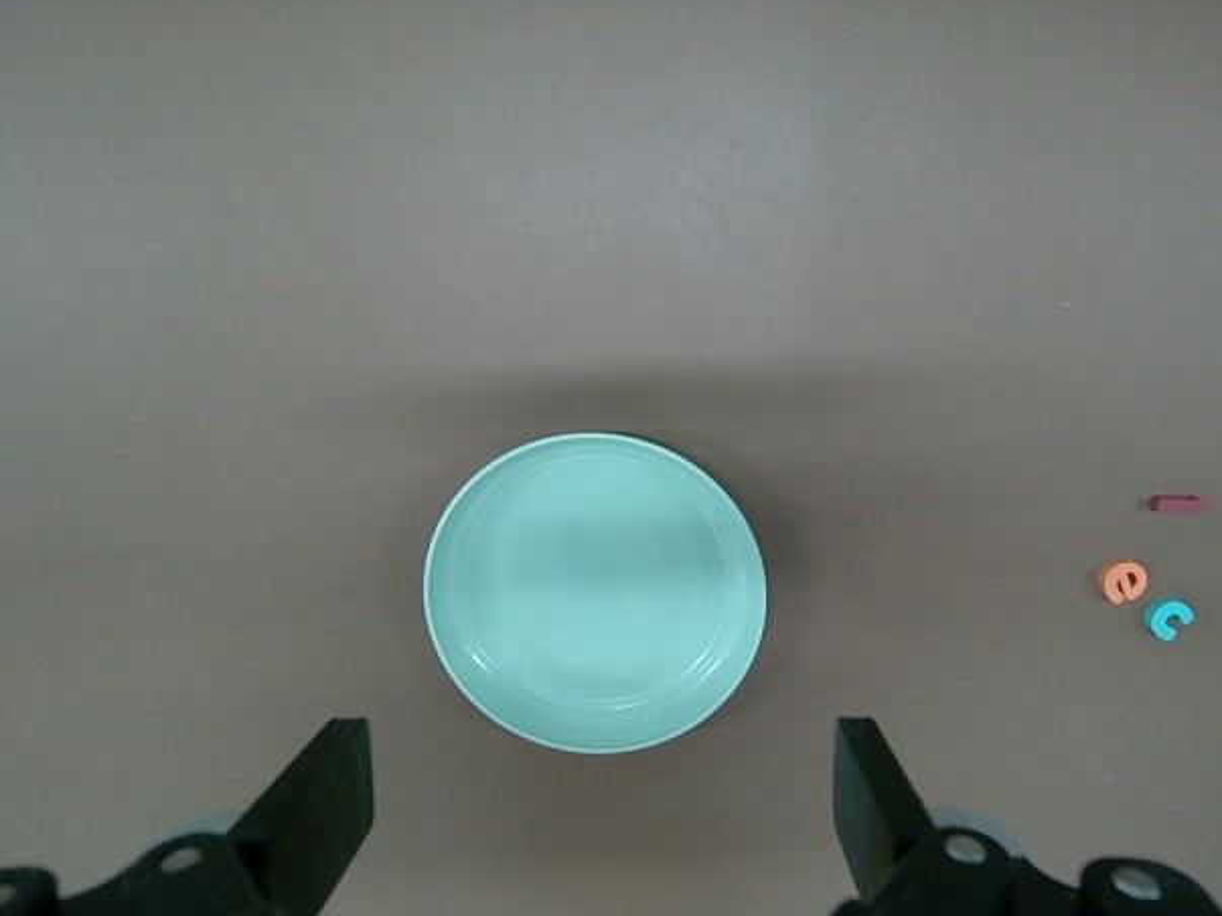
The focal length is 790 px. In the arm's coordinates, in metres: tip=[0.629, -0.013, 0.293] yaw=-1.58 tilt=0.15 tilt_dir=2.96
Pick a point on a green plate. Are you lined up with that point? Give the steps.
Green plate: pixel (596, 576)
Spot straight below the gripper: (649, 426)
Error right in the image ≈ -0.033 m
Error up in the image ≈ -0.088 m
Image right, in the arm's axes = (cos(yaw), sin(yaw)) = (cos(-1.58), sin(-1.58)) = (-0.009, -1.000)
Image up, in the arm's axes = (-sin(yaw), cos(yaw)) = (1.000, -0.009)
Move = error right * image right + error up * image up = -0.033 * (-0.009, -1.000) + (-0.088) * (1.000, -0.009) = (-0.088, 0.034) m
Target = tip + move = (0.629, -0.013) + (-0.088, 0.034) = (0.541, 0.021) m
Length of the move = sqrt((-0.088)^2 + 0.034^2) = 0.094 m
Lined up (within 0.02 m)? 0.094 >= 0.02, so no
